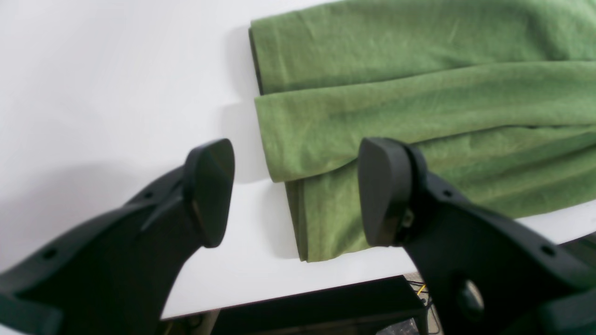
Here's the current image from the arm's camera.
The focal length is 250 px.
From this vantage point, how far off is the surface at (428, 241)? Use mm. The camera is 78 mm from the surface at (428, 241).
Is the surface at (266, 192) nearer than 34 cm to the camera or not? Yes.
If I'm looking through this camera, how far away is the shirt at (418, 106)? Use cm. Its depth is about 18 cm.
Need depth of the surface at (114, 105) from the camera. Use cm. It's about 19 cm away.
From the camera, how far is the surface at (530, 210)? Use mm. The surface at (530, 210) sits about 195 mm away.
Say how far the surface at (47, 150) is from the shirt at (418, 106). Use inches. ~11 in
